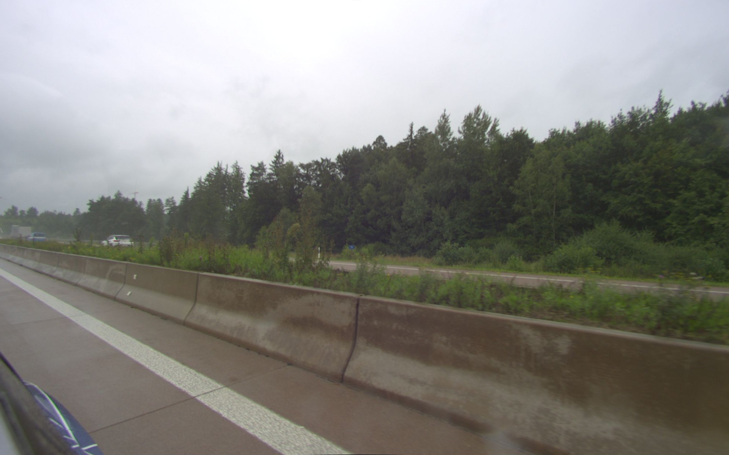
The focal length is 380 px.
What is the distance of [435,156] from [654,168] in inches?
905

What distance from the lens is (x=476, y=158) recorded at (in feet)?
158

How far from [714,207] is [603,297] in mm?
37834

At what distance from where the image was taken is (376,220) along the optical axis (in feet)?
191

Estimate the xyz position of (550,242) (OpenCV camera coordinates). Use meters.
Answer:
(19.05, 1.55, 37.71)

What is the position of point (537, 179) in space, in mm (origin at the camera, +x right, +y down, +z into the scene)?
(18946, -4887, 40270)

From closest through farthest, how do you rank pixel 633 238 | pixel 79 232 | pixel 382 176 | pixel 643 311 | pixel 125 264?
pixel 643 311 < pixel 125 264 < pixel 79 232 < pixel 633 238 < pixel 382 176

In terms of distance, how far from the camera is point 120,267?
865cm

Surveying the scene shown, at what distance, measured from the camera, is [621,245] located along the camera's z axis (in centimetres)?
2534

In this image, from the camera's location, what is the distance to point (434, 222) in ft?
153

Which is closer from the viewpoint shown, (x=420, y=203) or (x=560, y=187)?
(x=560, y=187)

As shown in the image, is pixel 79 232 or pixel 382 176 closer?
pixel 79 232

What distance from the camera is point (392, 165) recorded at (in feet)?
189

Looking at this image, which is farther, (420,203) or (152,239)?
(420,203)

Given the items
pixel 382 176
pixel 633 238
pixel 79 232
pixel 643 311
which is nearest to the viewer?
pixel 643 311

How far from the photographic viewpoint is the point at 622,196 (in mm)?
37124

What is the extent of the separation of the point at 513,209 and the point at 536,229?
772 cm

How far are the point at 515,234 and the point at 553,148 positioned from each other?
52.4 ft

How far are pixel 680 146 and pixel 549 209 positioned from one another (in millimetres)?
12792

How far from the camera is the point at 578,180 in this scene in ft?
133

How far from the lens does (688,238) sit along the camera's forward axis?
31523 mm

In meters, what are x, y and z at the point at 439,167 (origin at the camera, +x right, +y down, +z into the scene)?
(10.33, -7.31, 48.31)

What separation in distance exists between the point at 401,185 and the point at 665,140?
3056 centimetres
